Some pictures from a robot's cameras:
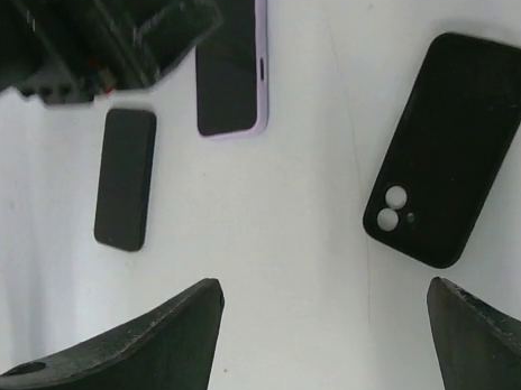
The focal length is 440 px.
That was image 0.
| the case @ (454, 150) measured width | 0.077 metres. |
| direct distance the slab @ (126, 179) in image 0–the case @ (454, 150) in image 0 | 0.334 metres. |
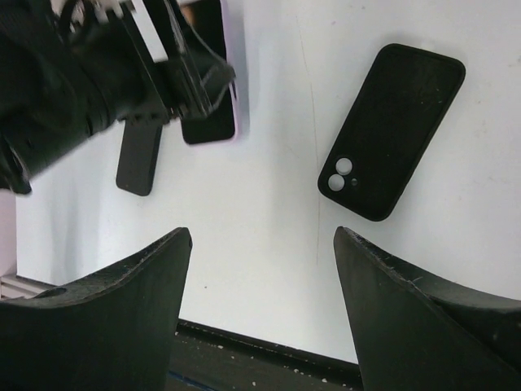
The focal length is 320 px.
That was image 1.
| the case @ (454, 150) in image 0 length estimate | 0.152 metres. |
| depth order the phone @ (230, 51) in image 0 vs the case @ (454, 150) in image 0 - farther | The phone. |
